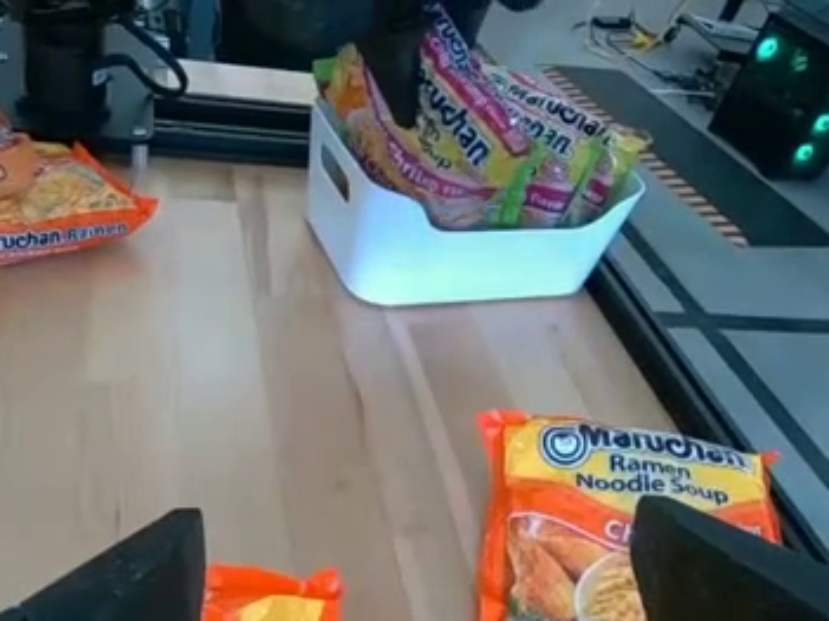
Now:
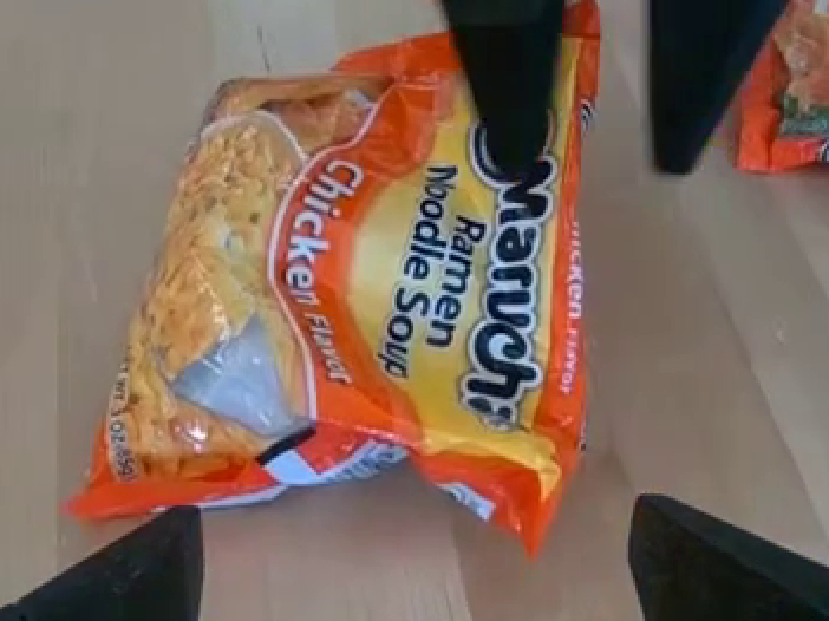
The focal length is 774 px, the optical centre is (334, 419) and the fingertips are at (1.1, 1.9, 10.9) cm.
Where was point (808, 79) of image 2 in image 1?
[525, 584]
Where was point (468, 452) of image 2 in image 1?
out of view
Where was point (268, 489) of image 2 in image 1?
out of view
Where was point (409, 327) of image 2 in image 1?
out of view
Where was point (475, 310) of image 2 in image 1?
out of view
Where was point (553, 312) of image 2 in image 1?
out of view
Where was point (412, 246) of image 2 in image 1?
out of view
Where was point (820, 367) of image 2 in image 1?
out of view
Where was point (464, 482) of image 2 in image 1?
out of view
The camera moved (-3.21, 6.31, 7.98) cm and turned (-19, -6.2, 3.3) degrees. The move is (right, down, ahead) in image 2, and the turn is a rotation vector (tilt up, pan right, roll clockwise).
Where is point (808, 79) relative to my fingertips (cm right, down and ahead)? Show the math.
Same point in image 1: (525, 584)
Lens distortion: small
Without the rotation = (525, 584) rotated by (19, 6.2, -3.3) degrees = (616, 311)
Parallax in y = 311 - 79 = 232 px
Pixels from centre = 311 - 419 = -108 px
Depth = (focal length × move down - pixels from centre × move ahead) / parallax = (774 × 6.31 - (-108) × 7.98) / 232 = (4883.94 - (-861.84)) / 232 = 5745.78 / 232 = 24.8 cm
Right of the camera ≈ 15.5 cm
Down from the camera ≈ -11.0 cm
From the fingertips = (right, down, depth) - fingertips = (15.5, -11.0, 24.8) - (1.1, 1.9, 10.9) = (14.4, -12.9, 13.9) cm
If I closed now, would that point be between the fingertips? no
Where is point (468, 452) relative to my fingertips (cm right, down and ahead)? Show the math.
Same point in image 1: out of view, so can't triangulate
Depth ≈ 15.5 cm
Right of the camera = (x - centre x) × depth / focal length = (468 - 334) × 15.5 / 774 = 2.7 cm
Down from the camera = (y - centre y) × depth / focal length = (452 - 419) × 15.5 / 774 = 0.7 cm
From the fingertips = (right, down, depth) - fingertips = (2.7, 0.7, 15.5) - (1.1, 1.9, 10.9) = (1.6, -1.2, 4.6) cm
If I closed now, would that point be between the fingertips? no
